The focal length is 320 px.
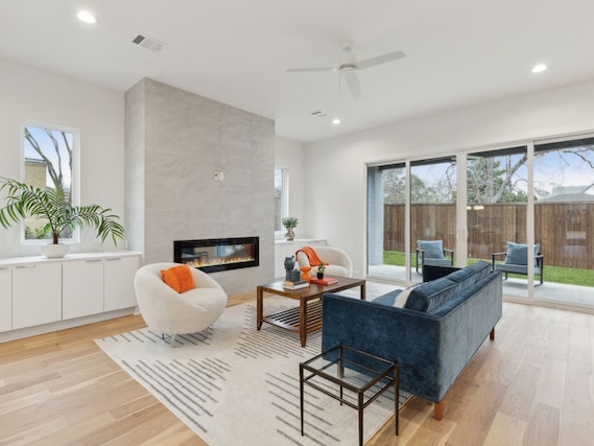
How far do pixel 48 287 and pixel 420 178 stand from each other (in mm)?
5620

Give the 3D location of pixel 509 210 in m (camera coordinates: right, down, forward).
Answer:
(3.21, -0.19, 4.77)

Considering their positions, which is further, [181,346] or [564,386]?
[181,346]

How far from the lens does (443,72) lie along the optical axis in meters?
3.90

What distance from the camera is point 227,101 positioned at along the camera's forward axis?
15.9ft

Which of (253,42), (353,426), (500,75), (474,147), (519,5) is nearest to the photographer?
(353,426)

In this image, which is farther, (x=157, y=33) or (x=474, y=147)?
(x=474, y=147)

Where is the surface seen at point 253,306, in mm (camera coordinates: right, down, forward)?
(-615, 1173, 4440)

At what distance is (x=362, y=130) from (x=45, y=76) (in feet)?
16.6

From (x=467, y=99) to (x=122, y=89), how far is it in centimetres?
498

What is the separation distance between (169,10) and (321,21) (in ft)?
4.39

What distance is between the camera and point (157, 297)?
2.91 meters

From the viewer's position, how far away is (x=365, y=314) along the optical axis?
7.01 feet

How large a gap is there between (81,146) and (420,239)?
214 inches

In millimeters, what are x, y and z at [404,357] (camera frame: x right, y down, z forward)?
(664, 831, 1953)

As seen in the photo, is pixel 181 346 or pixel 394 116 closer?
pixel 181 346

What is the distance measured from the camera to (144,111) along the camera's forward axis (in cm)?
404

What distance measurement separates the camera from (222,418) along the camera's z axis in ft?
6.46

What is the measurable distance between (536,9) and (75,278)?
5235 millimetres

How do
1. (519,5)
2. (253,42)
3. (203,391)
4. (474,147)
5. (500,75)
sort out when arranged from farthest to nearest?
(474,147) > (500,75) > (253,42) > (519,5) > (203,391)

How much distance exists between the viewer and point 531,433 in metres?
1.83

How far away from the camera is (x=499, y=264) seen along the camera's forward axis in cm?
488

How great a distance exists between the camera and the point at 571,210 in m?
4.33
